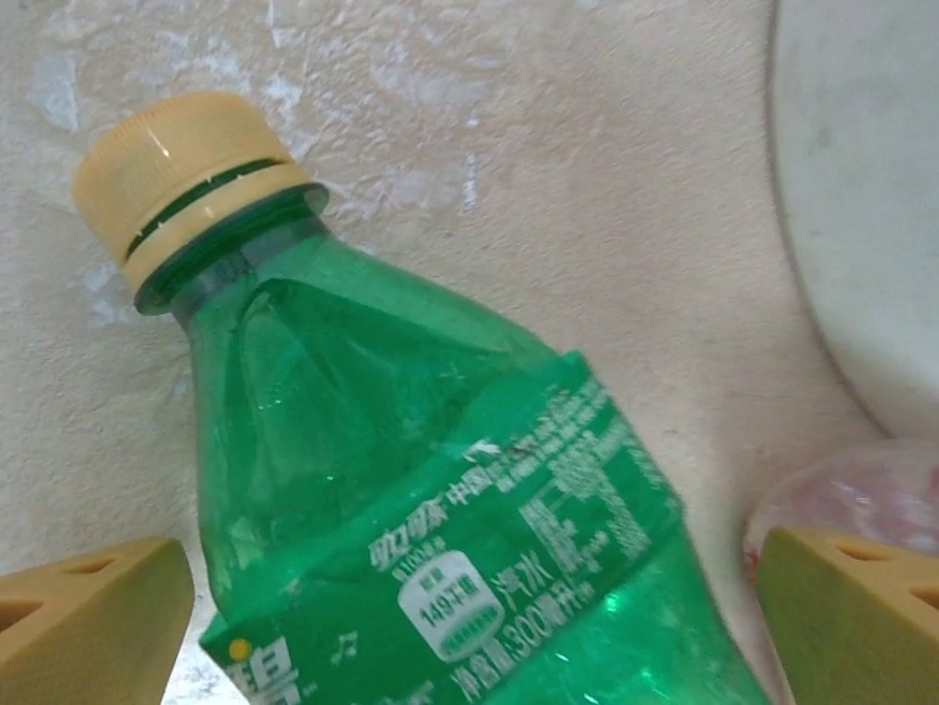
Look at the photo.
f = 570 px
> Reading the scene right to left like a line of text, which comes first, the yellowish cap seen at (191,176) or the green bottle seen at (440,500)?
the green bottle
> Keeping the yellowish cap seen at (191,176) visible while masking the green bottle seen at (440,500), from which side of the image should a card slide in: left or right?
right
